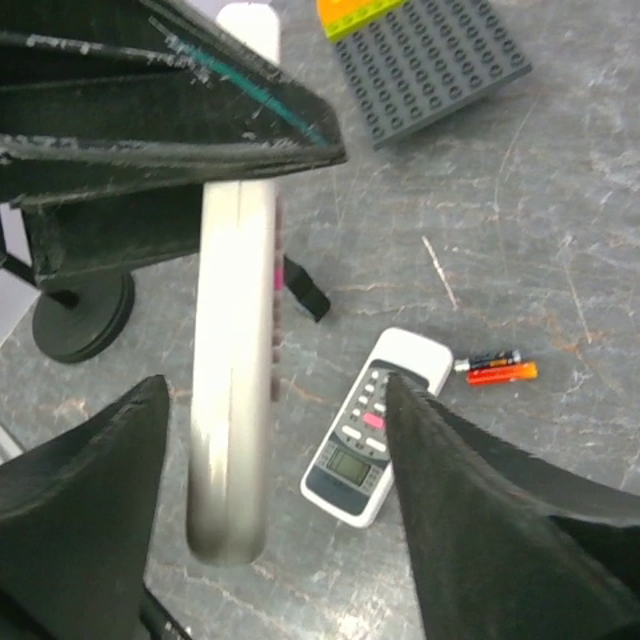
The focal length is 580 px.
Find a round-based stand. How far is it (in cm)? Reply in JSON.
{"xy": [78, 327], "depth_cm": 54.0}
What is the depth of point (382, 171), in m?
0.497
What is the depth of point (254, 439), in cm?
11.8
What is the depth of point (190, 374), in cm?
48.4
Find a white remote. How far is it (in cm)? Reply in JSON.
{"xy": [348, 476], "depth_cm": 37.4}
